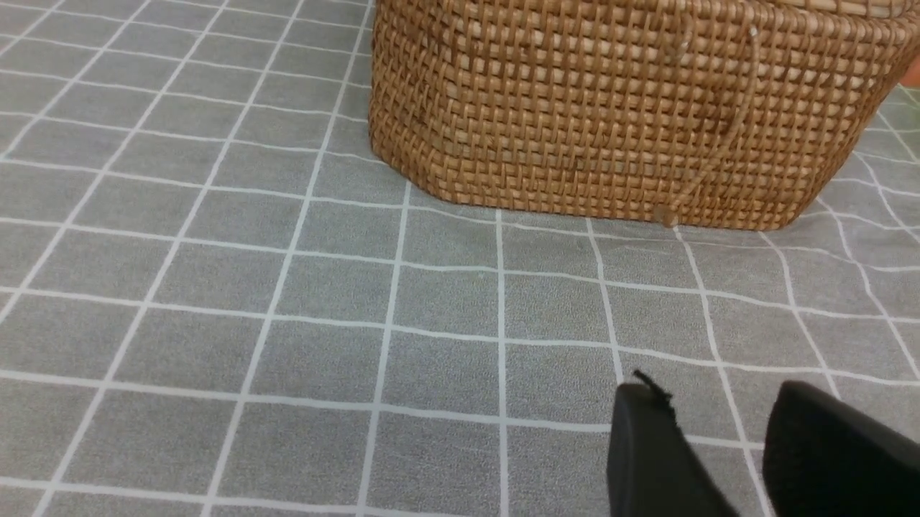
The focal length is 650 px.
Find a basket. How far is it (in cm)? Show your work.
Position in the image: (619, 122)
Edges: (368, 115), (872, 115)
Apparent span = 872 - 368 = 504 px
Real span: about 24.9 cm
Depth = focal length * real span / apparent span = 650 * 24.9 / 504 = 32.1 cm
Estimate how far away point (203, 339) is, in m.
0.251
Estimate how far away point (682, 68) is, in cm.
28.5
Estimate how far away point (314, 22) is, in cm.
45.8
